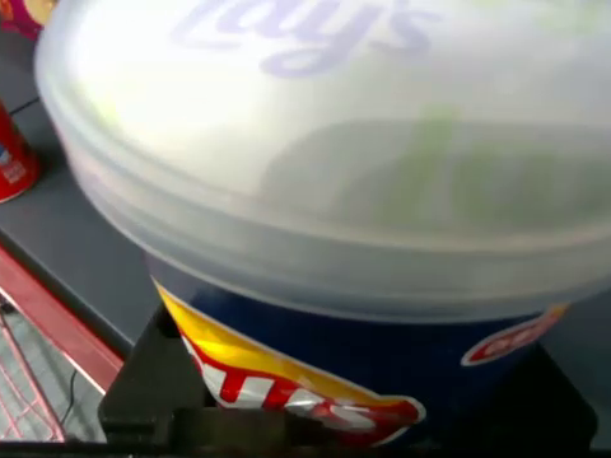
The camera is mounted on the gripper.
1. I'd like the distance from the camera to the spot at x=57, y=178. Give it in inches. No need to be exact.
about 13 inches
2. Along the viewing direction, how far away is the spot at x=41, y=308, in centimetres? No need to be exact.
about 29 centimetres
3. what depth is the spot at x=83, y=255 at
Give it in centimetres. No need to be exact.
about 29 centimetres
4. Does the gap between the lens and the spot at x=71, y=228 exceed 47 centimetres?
no
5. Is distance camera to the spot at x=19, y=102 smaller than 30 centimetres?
no
